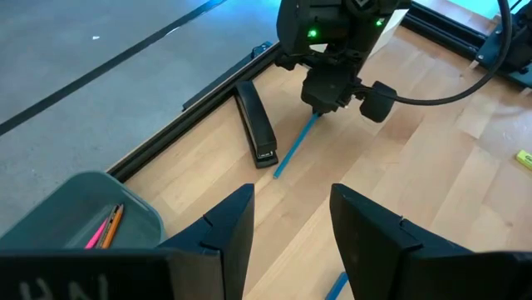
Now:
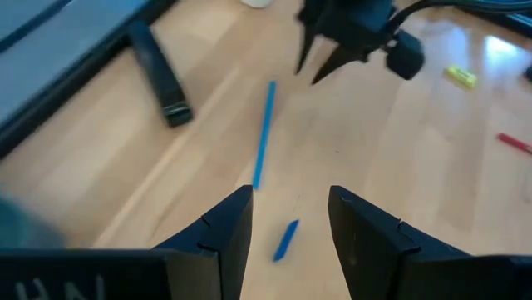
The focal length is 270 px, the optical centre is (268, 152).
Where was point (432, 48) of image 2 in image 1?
[501, 132]
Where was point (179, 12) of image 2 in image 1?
[276, 71]
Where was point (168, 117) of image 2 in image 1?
[256, 159]
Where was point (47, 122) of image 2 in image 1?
[169, 147]
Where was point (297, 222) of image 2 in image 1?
hidden
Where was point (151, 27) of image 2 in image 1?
[253, 82]
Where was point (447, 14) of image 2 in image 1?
[521, 101]
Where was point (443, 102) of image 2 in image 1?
[507, 186]
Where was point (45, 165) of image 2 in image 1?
[164, 180]
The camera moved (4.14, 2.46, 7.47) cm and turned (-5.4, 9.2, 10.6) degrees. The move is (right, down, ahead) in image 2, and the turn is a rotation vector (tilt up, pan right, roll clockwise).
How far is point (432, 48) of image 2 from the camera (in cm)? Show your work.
Match in image 1: (501, 132)
Lens distortion: small
Corrected for the turn = (501, 132) rotated by (5.4, -9.2, -10.6) degrees = (429, 75)
Shift in y = 75 - 48 = 27 px
Pixels from centre = 75 - 152 = -77 px
Depth = (focal length · move down - pixels from centre · move ahead) / shift = (270 · 2.46 - (-77) · 7.47) / 27 = (664.2 - (-575.19)) / 27 = 1239.39 / 27 = 45.9 cm
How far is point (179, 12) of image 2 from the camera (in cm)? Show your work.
Match in image 1: (276, 71)
Lens distortion: small
Corrected for the turn = (276, 71) rotated by (5.4, -9.2, -10.6) degrees = (214, 45)
Shift in x = 214 - 179 = 35 px
Pixels from centre = 214 - 268 = -54 px
Depth = (focal length · move right - pixels from centre · move ahead) / shift = (270 · 4.14 - (-54) · 7.47) / 35 = (1117.8 - (-403.38)) / 35 = 1521.18 / 35 = 43.5 cm
